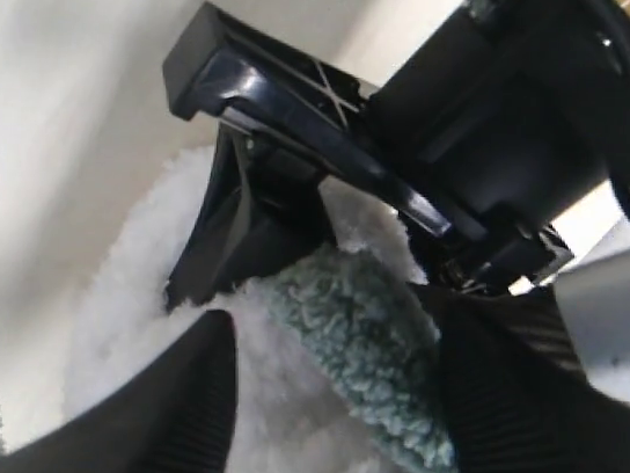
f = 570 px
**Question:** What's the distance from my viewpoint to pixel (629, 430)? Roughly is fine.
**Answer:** 3 inches.

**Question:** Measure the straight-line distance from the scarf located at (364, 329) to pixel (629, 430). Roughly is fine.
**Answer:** 3 inches.

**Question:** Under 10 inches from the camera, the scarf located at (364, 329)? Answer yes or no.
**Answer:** Yes.

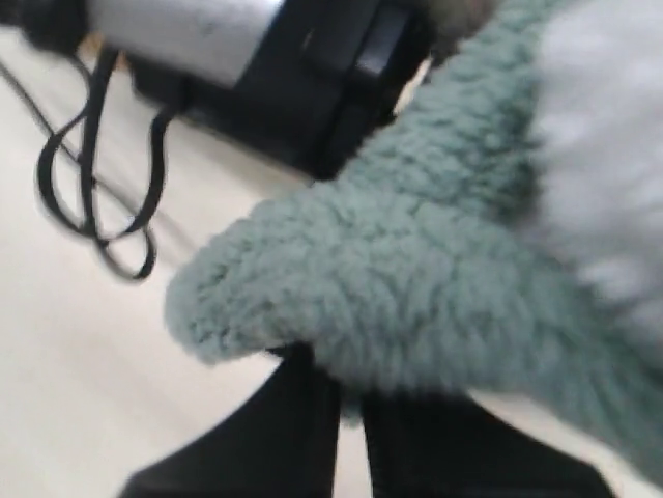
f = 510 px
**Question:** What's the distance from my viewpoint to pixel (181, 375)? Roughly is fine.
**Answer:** 9 inches.

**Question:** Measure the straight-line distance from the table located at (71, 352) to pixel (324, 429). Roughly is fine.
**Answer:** 8 inches.

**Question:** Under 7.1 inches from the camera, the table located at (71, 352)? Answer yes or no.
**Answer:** No.

